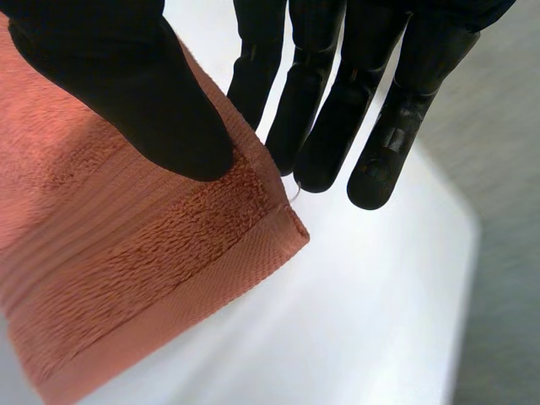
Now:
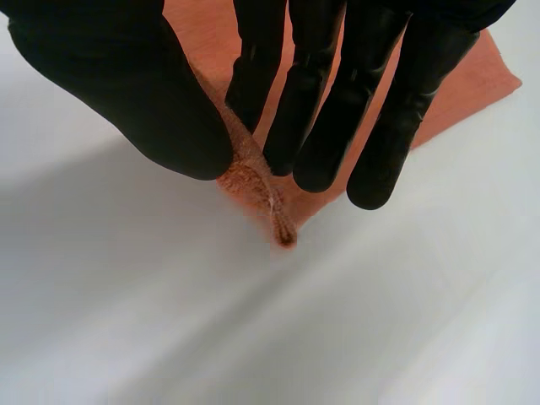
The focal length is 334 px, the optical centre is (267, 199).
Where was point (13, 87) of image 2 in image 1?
out of view
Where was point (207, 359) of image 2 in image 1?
out of view
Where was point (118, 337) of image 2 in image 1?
out of view
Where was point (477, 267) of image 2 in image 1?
[323, 381]
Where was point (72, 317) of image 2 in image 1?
out of view
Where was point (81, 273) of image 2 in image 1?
out of view
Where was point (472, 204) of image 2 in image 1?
[306, 319]
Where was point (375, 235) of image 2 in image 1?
[208, 388]
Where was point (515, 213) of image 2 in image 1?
[349, 312]
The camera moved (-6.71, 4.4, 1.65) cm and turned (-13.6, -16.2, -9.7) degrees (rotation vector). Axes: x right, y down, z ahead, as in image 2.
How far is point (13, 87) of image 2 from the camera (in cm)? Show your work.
Match in image 1: out of view, so can't triangulate
Depth by eye ≈ 19.8 cm
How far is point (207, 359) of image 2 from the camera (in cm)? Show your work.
Match in image 1: out of view, so can't triangulate
Depth by eye ≈ 20.4 cm
